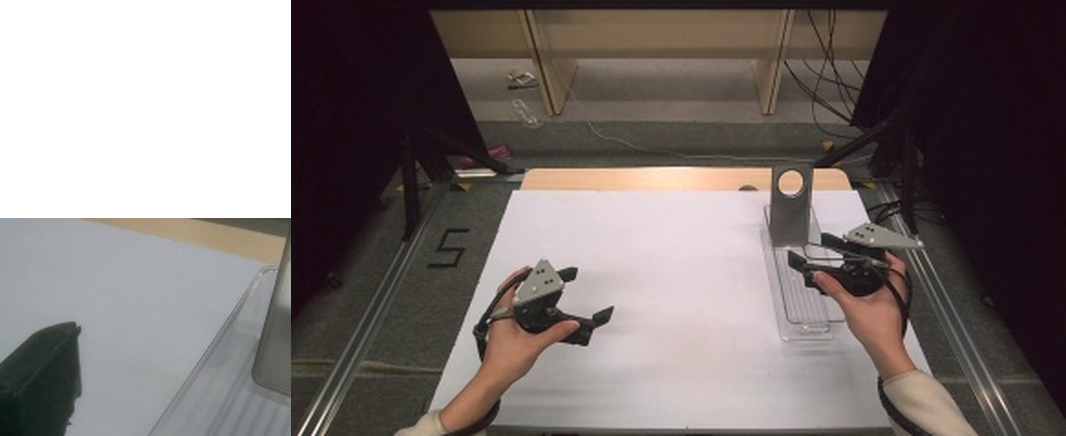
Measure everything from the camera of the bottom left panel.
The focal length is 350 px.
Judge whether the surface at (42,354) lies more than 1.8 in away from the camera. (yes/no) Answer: Yes.
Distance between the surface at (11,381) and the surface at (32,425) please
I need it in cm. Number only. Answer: 1.0
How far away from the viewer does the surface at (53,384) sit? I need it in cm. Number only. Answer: 8.0
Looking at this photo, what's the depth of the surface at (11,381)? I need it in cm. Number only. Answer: 6.9
